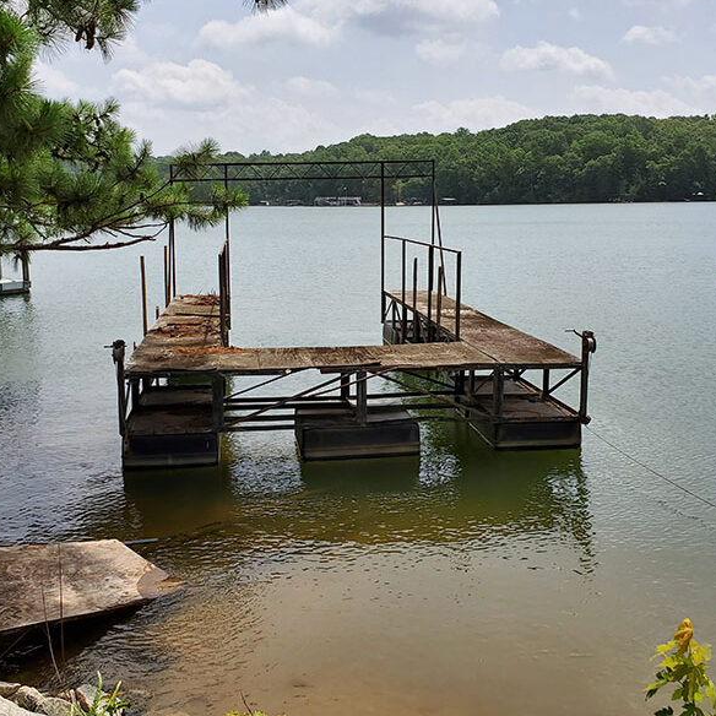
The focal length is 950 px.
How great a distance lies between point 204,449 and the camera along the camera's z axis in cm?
1328

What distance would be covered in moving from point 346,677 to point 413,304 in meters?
14.4

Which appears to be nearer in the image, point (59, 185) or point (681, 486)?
point (59, 185)

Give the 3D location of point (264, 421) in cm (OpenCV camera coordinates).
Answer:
(-149, 100, 1512)

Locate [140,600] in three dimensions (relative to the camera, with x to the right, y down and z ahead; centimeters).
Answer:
(-200, 222, 875)

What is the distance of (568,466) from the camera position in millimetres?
13578

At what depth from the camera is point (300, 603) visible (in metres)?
9.32

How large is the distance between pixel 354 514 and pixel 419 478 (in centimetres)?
163

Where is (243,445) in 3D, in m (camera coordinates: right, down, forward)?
(-1.80, 1.37, 14.94)

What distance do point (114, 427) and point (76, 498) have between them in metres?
3.87

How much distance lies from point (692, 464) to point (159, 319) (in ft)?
33.9

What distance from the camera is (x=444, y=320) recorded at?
19.2m

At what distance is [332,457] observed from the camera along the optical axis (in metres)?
13.7

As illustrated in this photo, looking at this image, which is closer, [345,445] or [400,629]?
[400,629]

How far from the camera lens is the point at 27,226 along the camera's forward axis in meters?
11.1

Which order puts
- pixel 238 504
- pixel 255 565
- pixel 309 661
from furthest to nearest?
1. pixel 238 504
2. pixel 255 565
3. pixel 309 661

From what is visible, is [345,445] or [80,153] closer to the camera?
[80,153]

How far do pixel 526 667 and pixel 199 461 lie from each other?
254 inches

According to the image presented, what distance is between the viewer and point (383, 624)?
8.92 meters

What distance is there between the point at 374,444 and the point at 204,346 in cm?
346

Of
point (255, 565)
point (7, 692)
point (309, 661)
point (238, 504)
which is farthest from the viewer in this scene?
point (238, 504)

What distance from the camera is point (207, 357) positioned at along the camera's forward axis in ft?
45.9

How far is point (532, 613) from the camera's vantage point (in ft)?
30.1
